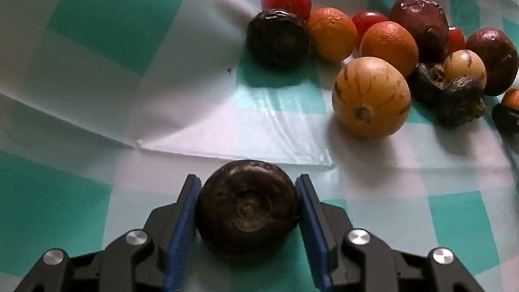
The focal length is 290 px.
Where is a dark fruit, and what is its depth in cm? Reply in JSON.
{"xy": [246, 217], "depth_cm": 9.9}
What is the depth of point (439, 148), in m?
0.169
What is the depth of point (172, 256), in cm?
7.2
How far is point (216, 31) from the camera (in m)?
0.165
